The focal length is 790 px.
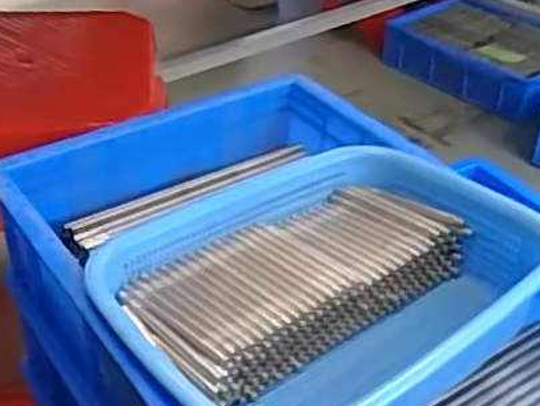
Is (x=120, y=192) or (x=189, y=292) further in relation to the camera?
(x=120, y=192)

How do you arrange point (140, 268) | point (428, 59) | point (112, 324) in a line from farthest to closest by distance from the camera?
point (428, 59) > point (140, 268) > point (112, 324)

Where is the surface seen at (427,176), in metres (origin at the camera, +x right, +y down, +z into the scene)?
(0.120, -0.021, 0.610)

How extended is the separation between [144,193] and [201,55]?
1.013m

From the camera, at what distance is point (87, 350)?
1.767 ft

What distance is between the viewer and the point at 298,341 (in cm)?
51.4

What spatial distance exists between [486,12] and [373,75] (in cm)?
36.7

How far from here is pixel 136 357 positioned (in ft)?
1.399

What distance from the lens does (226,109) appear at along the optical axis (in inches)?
27.16

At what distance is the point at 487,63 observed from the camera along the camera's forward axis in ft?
5.760

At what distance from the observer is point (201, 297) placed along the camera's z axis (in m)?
0.514

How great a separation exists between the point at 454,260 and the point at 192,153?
0.774ft

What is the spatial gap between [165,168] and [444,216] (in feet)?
0.764

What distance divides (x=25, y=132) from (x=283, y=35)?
1.053m

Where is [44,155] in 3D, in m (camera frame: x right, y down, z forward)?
(-0.172, -0.036, 0.591)

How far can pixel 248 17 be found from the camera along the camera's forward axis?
7.137 ft

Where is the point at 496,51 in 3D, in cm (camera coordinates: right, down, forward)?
(51.2, -34.4, 180.5)

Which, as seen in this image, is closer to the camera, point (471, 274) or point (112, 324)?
point (112, 324)

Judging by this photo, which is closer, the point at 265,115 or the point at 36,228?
the point at 36,228

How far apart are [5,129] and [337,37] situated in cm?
126.2

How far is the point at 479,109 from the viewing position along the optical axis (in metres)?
1.733

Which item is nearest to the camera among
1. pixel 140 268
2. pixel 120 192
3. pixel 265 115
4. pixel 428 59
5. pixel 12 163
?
pixel 140 268

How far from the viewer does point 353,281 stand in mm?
545
